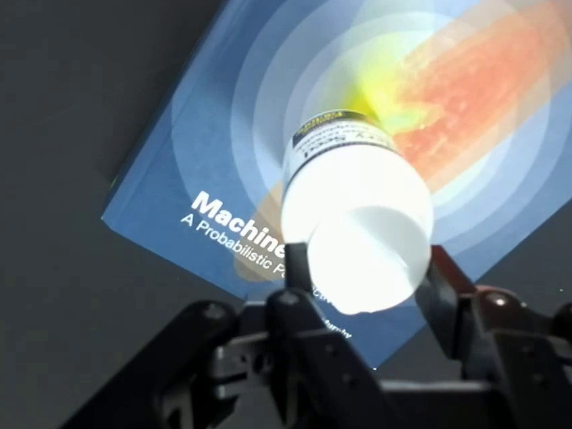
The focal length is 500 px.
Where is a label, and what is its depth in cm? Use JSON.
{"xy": [340, 134], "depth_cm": 18.7}
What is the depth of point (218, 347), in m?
0.110
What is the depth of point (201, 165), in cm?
26.5
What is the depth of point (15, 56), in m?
0.279
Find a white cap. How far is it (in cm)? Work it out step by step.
Position in the image: (373, 263)
Edges: (363, 207), (375, 311)
Size in pixels = √((375 − 363)² + (311 − 207)²) = 105 px
Actual size ≈ 3.6 cm
Distance from the camera = focal length × actual size / size in pixels = 500 × 3.6 / 105 = 17.1 cm
